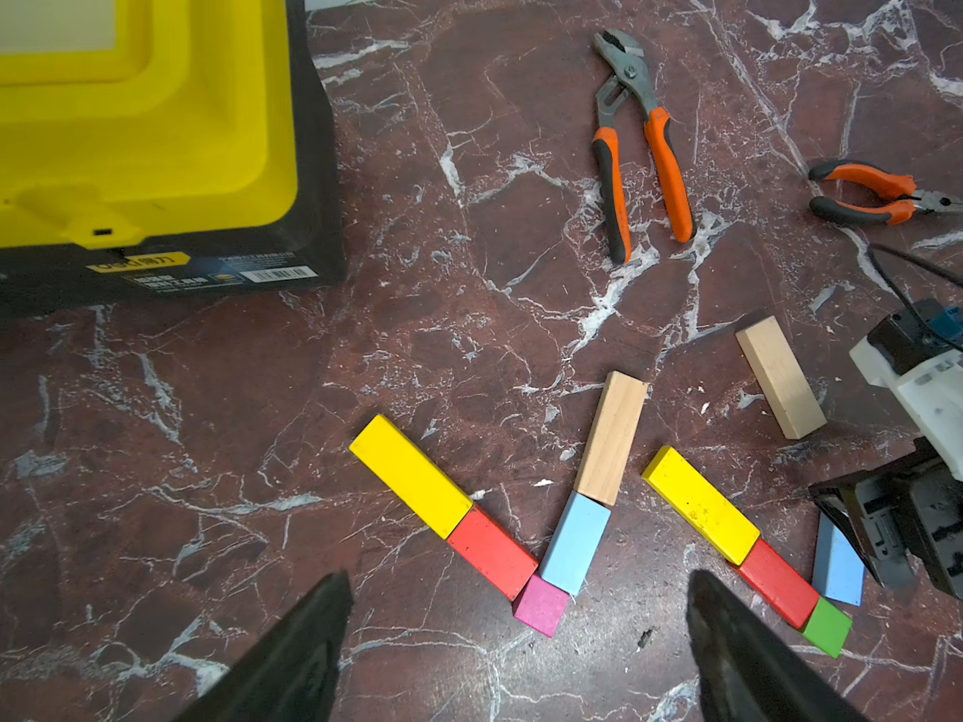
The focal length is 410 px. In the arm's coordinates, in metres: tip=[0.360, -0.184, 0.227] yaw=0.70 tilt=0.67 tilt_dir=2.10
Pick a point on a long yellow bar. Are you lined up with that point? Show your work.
Long yellow bar: pixel (408, 476)
Where the gripper would land if it went straight down: (479, 488)
Error right in the picture ~ -0.051 m
Error up in the picture ~ 0.010 m
Picture right, in the arm's axes = (cos(yaw), sin(yaw)) = (cos(0.70), sin(0.70)) = (0.765, 0.644)
Picture up, in the arm's axes = (-sin(yaw), cos(yaw)) = (-0.644, 0.765)
Move = error right * picture right + error up * picture up = -0.051 * (0.765, 0.644) + 0.010 * (-0.644, 0.765) = (-0.045, -0.025) m
Goal = tip + move = (0.360, -0.184) + (-0.045, -0.025) = (0.315, -0.209) m
Distance to move = sqrt((-0.045)**2 + (-0.025)**2) = 0.051 m
Lined up (within 0.02 m)? 0.051 >= 0.02, so no
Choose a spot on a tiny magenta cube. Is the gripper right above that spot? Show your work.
Tiny magenta cube: pixel (540, 606)
Where the gripper would land if it went straight down: (479, 488)
Error right in the picture ~ 0.042 m
Error up in the picture ~ -0.073 m
Picture right, in the arm's axes = (cos(yaw), sin(yaw)) = (cos(0.70), sin(0.70)) = (0.765, 0.644)
Picture up, in the arm's axes = (-sin(yaw), cos(yaw)) = (-0.644, 0.765)
Move = error right * picture right + error up * picture up = 0.042 * (0.765, 0.644) + (-0.073) * (-0.644, 0.765) = (0.079, -0.029) m
Goal = tip + move = (0.360, -0.184) + (0.079, -0.029) = (0.439, -0.213) m
Distance to move = sqrt(0.079**2 + (-0.029)**2) = 0.084 m
Lined up (within 0.02 m)? 0.084 >= 0.02, so no
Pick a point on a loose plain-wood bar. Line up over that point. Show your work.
Loose plain-wood bar: pixel (780, 377)
Where the gripper would land if it went straight down: (479, 488)
Error right in the picture ~ 0.237 m
Error up in the picture ~ 0.079 m
Picture right, in the arm's axes = (cos(yaw), sin(yaw)) = (cos(0.70), sin(0.70)) = (0.765, 0.644)
Picture up, in the arm's axes = (-sin(yaw), cos(yaw)) = (-0.644, 0.765)
Move = error right * picture right + error up * picture up = 0.237 * (0.765, 0.644) + 0.079 * (-0.644, 0.765) = (0.130, 0.213) m
Goal = tip + move = (0.360, -0.184) + (0.130, 0.213) = (0.490, 0.029) m
Distance to move = sqrt(0.130**2 + 0.213**2) = 0.250 m
Lined up already (within 0.02 m)? 0.250 >= 0.02, so no
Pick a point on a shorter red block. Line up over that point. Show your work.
Shorter red block: pixel (494, 553)
Where the gripper would land if it went straight down: (479, 488)
Error right in the picture ~ 0.010 m
Error up in the picture ~ -0.040 m
Picture right, in the arm's axes = (cos(yaw), sin(yaw)) = (cos(0.70), sin(0.70)) = (0.765, 0.644)
Picture up, in the arm's axes = (-sin(yaw), cos(yaw)) = (-0.644, 0.765)
Move = error right * picture right + error up * picture up = 0.010 * (0.765, 0.644) + (-0.040) * (-0.644, 0.765) = (0.033, -0.024) m
Goal = tip + move = (0.360, -0.184) + (0.033, -0.024) = (0.393, -0.208) m
Distance to move = sqrt(0.033**2 + (-0.024)**2) = 0.041 m
Lined up already (within 0.02 m)? 0.041 >= 0.02, so no
